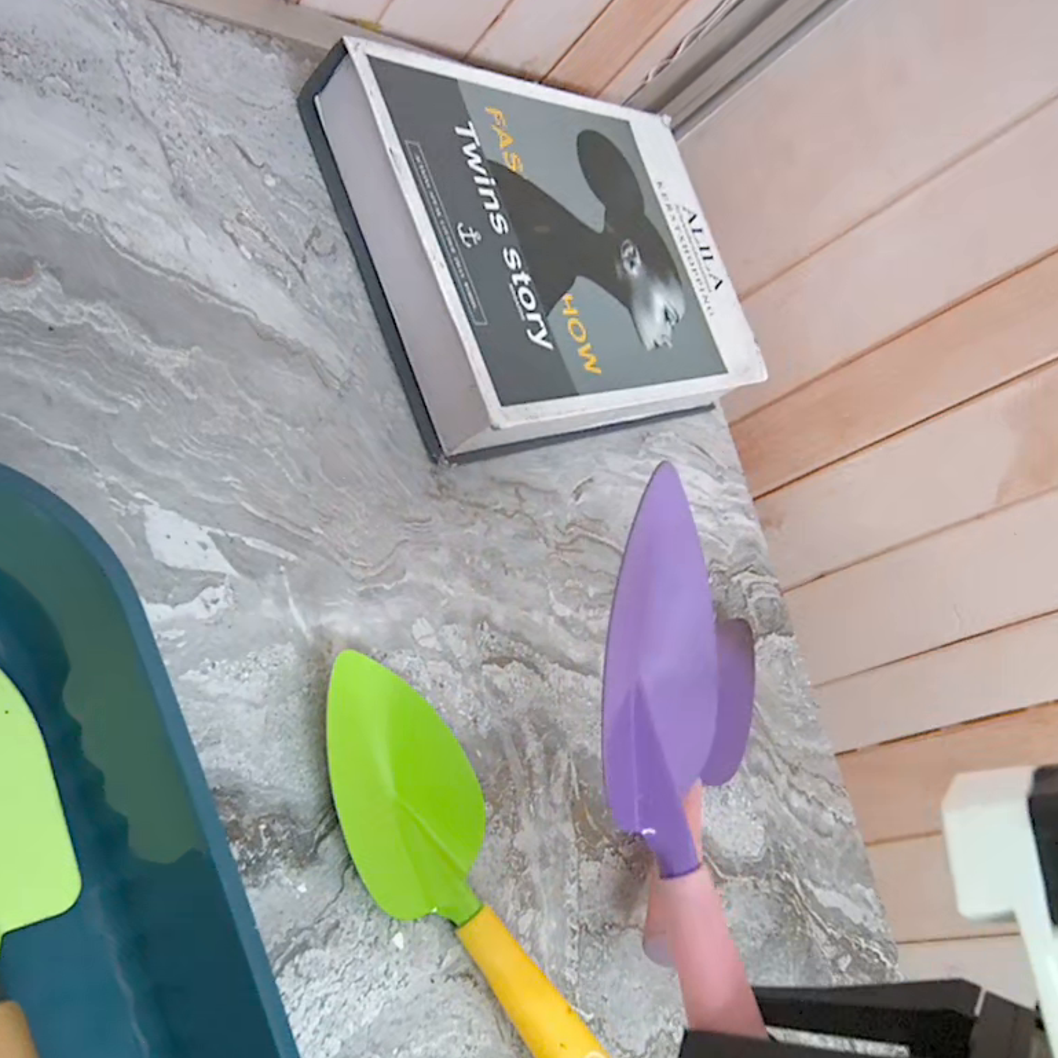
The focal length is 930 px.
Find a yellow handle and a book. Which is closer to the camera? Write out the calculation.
Yellow handle: at (568, 1051), depth ≈ 36.4 cm
Book: at (513, 191), depth ≈ 45.1 cm
Compare the depths: 36.4 < 45.1
Answer: yellow handle
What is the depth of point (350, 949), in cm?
34.3
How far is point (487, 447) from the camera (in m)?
0.455
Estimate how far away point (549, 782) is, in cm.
43.2
